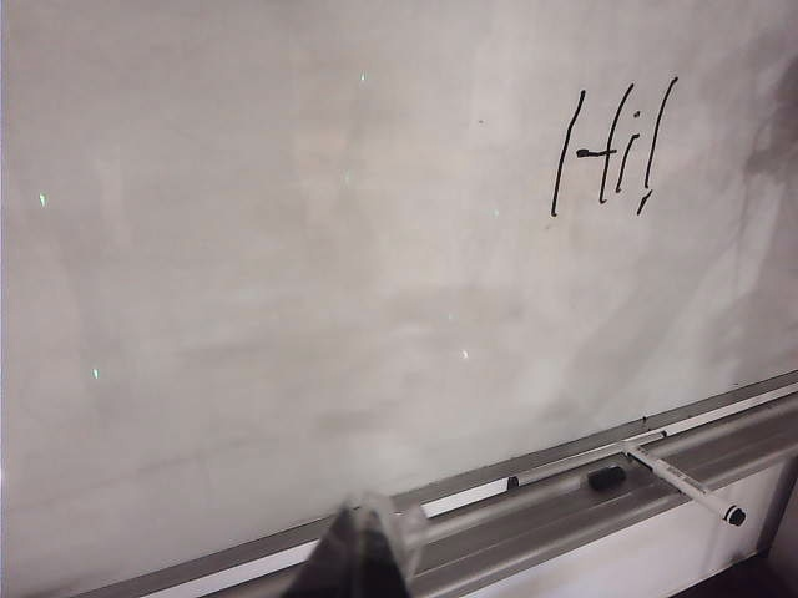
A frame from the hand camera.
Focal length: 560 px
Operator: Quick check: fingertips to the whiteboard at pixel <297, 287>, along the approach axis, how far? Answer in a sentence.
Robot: Along the tool axis, the whiteboard at pixel <297, 287> sits beyond the tool tip by 24.0 centimetres.
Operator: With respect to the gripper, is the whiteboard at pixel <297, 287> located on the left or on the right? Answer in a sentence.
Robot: With the gripper as reference, the whiteboard at pixel <297, 287> sits to the left.
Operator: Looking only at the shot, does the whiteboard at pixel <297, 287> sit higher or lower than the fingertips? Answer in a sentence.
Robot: The whiteboard at pixel <297, 287> is higher in the shot.
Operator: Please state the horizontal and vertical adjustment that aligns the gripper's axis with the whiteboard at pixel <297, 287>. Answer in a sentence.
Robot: The in-plane displacement from the gripper axis to the whiteboard at pixel <297, 287> amounts to 6.1 centimetres left and 8.0 centimetres down.
